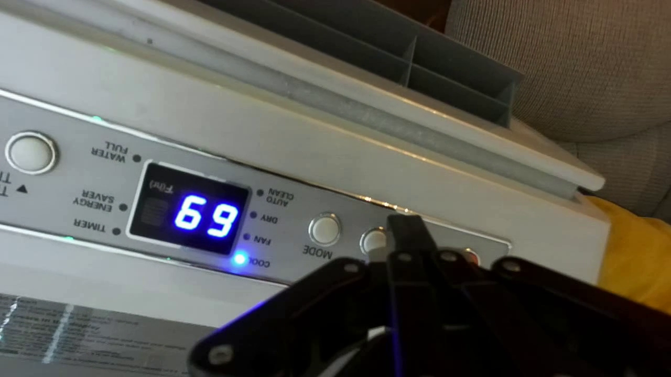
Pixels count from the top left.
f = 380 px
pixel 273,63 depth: 6.3 inches
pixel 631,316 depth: 3.8 inches
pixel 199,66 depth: 6.2 inches
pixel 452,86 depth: 9.4 inches
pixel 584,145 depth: 25.8 inches
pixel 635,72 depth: 22.1 inches
